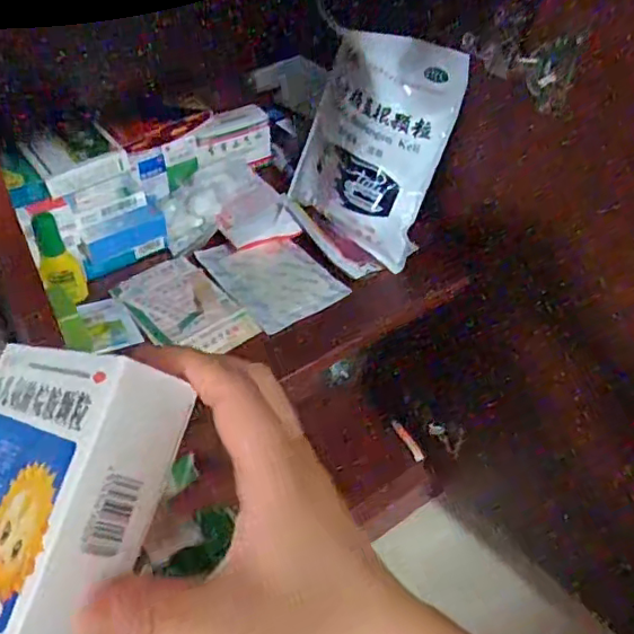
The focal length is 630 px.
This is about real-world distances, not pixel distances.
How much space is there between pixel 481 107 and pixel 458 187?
7.6 cm

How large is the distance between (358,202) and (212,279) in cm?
16.8

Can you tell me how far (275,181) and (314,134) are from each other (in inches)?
4.58

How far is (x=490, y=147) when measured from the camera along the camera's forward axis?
1.817 feet

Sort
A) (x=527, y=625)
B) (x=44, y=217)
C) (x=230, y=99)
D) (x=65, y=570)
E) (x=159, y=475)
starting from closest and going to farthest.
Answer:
(x=65, y=570)
(x=159, y=475)
(x=44, y=217)
(x=230, y=99)
(x=527, y=625)

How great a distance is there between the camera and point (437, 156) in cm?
59.7

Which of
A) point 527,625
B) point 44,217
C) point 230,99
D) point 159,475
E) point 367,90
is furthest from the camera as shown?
point 527,625

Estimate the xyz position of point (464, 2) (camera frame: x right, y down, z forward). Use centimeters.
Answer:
(12.3, -26.2, 53.0)

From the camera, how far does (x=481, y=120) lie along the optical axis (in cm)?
55.2

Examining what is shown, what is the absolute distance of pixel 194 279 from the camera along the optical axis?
0.627m

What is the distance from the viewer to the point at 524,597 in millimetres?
854

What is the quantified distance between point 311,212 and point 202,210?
119mm

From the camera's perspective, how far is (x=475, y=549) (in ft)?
2.948

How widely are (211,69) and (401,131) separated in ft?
0.762

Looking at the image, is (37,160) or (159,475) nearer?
(159,475)

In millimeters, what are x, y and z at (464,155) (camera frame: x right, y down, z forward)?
(134, -147, 577)

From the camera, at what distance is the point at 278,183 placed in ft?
2.607

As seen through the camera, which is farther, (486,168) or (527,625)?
(527,625)

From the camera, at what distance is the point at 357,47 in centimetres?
61.3

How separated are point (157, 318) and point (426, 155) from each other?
0.296m

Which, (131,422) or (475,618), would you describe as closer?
(131,422)

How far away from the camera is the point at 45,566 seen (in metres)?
0.196

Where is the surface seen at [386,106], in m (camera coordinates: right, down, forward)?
(0.066, -0.199, 0.600)
